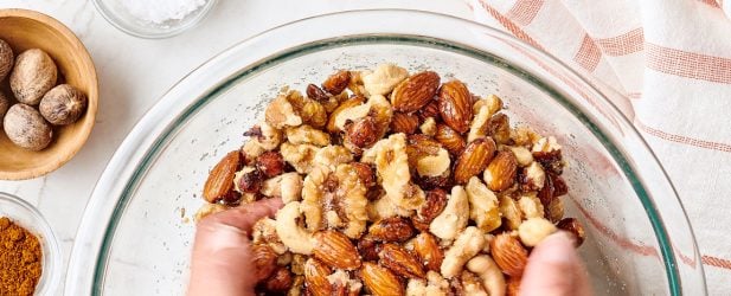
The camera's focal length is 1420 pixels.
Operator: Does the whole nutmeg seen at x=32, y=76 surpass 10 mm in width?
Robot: Yep.
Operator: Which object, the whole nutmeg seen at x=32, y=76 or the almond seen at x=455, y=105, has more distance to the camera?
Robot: The whole nutmeg.
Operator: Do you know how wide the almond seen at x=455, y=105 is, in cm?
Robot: 1.3 cm.
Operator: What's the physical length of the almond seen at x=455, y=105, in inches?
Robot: 0.8 in.
